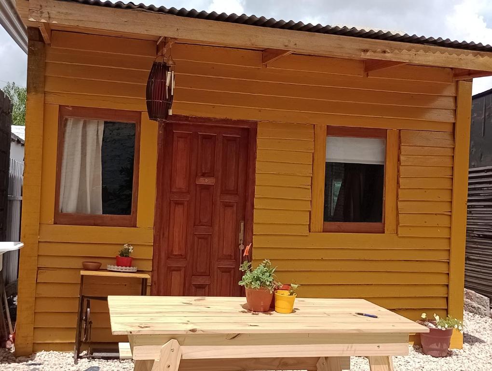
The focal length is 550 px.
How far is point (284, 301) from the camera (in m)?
3.430
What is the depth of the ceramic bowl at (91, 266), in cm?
513.7
